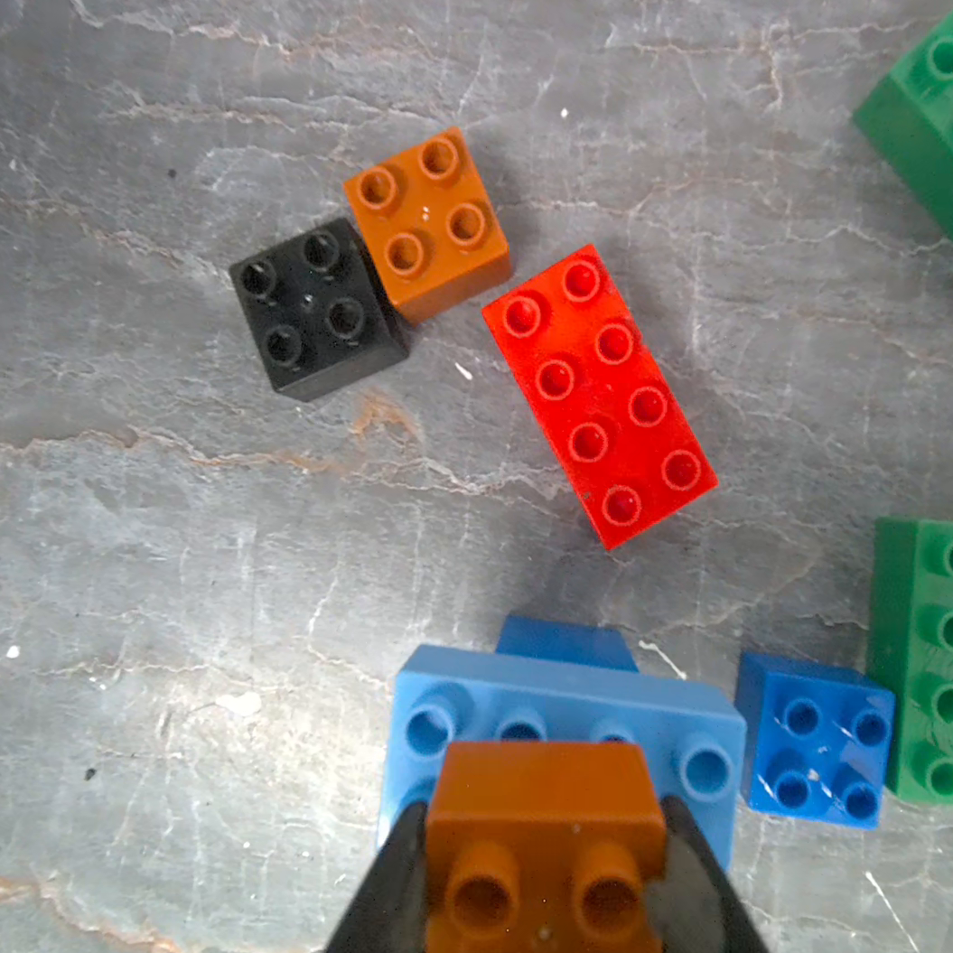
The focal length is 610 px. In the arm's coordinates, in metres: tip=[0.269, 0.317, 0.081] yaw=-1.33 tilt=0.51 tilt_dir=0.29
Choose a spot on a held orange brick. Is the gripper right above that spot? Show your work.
Held orange brick: at (543, 788)
Going straight down, the gripper lands at: (546, 828)
Error right in the image ≈ 0.000 m
Error up in the image ≈ 0.010 m
Image right, in the arm's axes = (cos(yaw), sin(yaw)) = (cos(-1.33), sin(-1.33)) = (0.238, -0.971)
Image up, in the arm's axes = (-sin(yaw), cos(yaw)) = (0.971, 0.238)
Move = error right × image right + error up × image up = 0.000 × (0.238, -0.971) + 0.010 × (0.971, 0.238) = (0.010, 0.002) m
New position = tip + move = (0.269, 0.317) + (0.010, 0.002) = (0.279, 0.319) m
Distance to move = √(0.010² + 0.002²) = 0.010 m
Lined up (within 0.02 m)? 0.010 < 0.02, so yes
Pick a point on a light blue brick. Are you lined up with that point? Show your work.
Light blue brick: at (708, 739)
Going straight down, the gripper lands at: (546, 828)
Error right in the image ≈ 0.029 m
Error up in the image ≈ 0.008 m
Image right, in the arm's axes = (cos(yaw), sin(yaw)) = (cos(-1.33), sin(-1.33)) = (0.238, -0.971)
Image up, in the arm's axes = (-sin(yaw), cos(yaw)) = (0.971, 0.238)
Move = error right × image right + error up × image up = 0.029 × (0.238, -0.971) + 0.008 × (0.971, 0.238) = (0.015, -0.026) m
New position = tip + move = (0.269, 0.317) + (0.015, -0.026) = (0.284, 0.291) m
Distance to move = √(0.015² + (-0.026)²) = 0.030 m
Lined up (within 0.02 m)? 0.030 ≥ 0.02, so no
